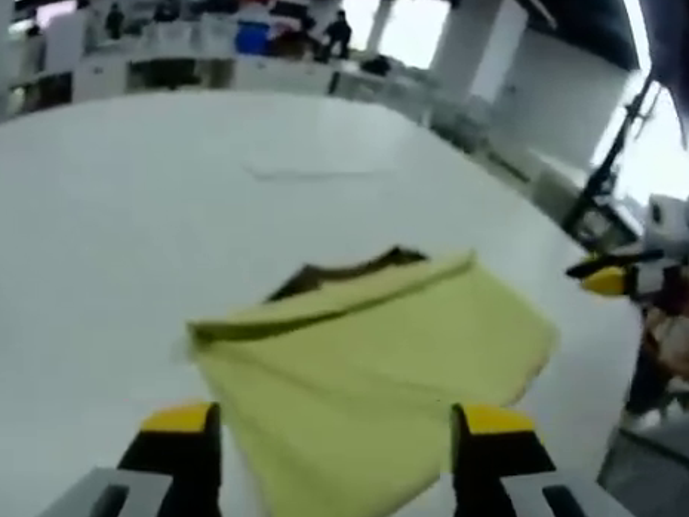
> the depth at the spot at (451, 77)? No need to be exact.
~3.84 m
> Of the two, the spot at (328, 332) and the spot at (460, 92), which is closest to the camera?
the spot at (328, 332)
> Quick one: depth of the spot at (507, 165)? No need to be exact.
~4.61 m
